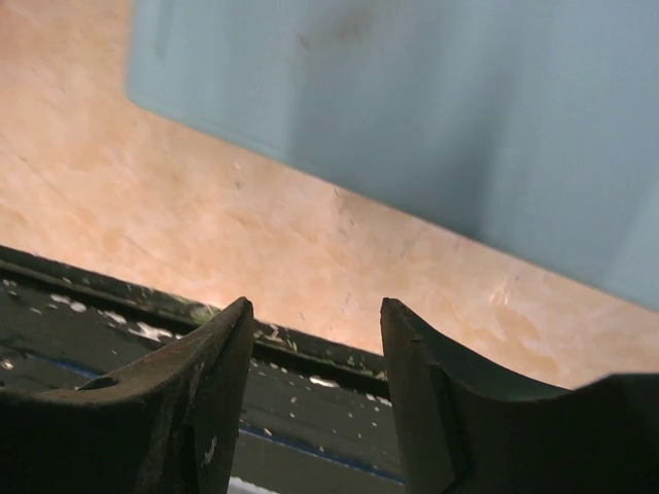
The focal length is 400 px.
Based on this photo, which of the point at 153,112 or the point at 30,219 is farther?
the point at 30,219

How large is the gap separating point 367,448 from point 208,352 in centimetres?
21.5

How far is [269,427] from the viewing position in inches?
11.28

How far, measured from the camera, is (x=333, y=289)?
23.6 centimetres

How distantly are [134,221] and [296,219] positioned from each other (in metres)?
0.109

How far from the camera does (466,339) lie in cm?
22.6

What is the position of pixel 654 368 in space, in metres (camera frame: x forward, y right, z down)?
(0.206, 0.168, 0.061)

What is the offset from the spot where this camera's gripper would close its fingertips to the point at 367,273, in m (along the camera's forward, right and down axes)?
(0.078, 0.025, -0.007)

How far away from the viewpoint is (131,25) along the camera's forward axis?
8.03 inches

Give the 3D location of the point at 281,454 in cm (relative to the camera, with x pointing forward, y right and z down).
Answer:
(28.9, -3.4, 14.7)

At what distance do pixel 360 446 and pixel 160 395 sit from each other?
0.780ft

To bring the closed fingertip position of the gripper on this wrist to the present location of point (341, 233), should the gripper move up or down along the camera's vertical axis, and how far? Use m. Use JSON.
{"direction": "up", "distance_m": 0.030}

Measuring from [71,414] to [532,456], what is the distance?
0.183 feet

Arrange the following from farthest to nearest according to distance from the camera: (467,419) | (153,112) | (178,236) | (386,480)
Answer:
(386,480) → (178,236) → (153,112) → (467,419)

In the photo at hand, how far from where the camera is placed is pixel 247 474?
1.007ft

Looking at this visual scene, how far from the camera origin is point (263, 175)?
220mm

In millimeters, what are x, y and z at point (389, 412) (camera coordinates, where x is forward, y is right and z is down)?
(257, 39, 104)

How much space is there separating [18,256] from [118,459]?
312 millimetres

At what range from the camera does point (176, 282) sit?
26.4cm

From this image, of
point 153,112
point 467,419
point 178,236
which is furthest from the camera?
point 178,236

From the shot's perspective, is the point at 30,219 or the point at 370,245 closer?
the point at 370,245

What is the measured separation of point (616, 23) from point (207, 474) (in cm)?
20.5

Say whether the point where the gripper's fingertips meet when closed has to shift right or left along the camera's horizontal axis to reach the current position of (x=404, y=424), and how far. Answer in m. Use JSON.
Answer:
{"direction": "right", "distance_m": 0.025}

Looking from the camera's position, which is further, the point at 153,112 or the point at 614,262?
the point at 153,112

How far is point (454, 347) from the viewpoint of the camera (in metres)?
0.097

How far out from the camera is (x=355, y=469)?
0.278 metres

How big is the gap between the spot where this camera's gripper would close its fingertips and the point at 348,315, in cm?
9.4
